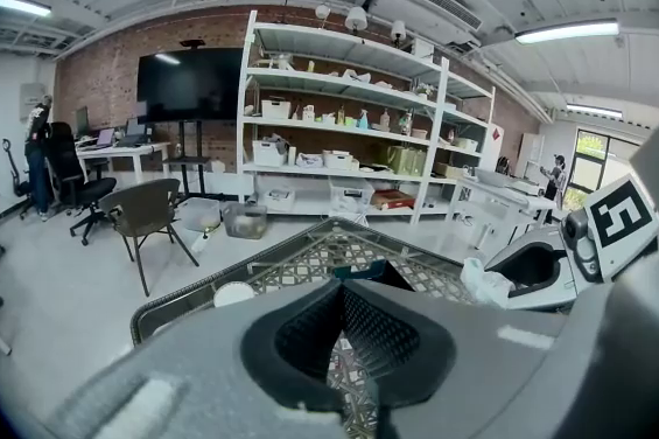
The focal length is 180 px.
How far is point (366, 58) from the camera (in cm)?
165.2
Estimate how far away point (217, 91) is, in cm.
132.5
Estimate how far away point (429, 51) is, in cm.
146.7
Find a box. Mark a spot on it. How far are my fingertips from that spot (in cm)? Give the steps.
Where the fingertips would meet: at (348, 275), depth ≈ 11.0 cm
Box: at (266, 152), depth ≈ 141.6 cm
Ahead = object depth − fingertip depth = 141.6 − 11.0 = 130.6 cm
Right of the fingertips ≈ -60.0 cm
Down from the fingertips ≈ -40.8 cm
Total distance = √(ahead² + right² + down²) = √(130.6² + (-60.0)² + (-40.8)²) = 149.4 cm
